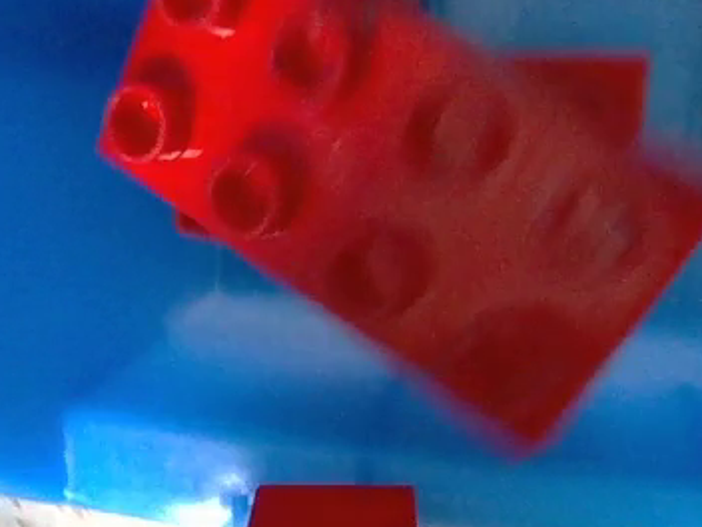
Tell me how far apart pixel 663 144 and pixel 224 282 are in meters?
0.08

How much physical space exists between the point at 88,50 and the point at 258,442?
2.77 inches

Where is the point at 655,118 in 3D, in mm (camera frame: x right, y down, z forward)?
(49, -23, 130)

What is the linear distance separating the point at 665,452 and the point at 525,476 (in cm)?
2.0

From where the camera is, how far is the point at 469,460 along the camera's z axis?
0.339 feet

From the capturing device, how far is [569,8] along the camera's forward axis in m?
0.13

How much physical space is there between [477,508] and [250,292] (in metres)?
0.07

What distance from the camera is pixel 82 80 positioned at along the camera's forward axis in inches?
5.01

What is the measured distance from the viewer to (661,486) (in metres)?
0.10

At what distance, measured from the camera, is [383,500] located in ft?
0.28

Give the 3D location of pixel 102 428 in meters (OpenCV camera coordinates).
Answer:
(-0.036, 0.024, 0.110)

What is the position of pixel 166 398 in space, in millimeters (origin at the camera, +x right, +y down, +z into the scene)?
(-29, 21, 119)

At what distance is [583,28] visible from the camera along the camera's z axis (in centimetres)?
13.0

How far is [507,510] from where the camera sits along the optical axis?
0.332ft

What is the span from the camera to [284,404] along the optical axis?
0.383 feet

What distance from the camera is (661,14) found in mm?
127
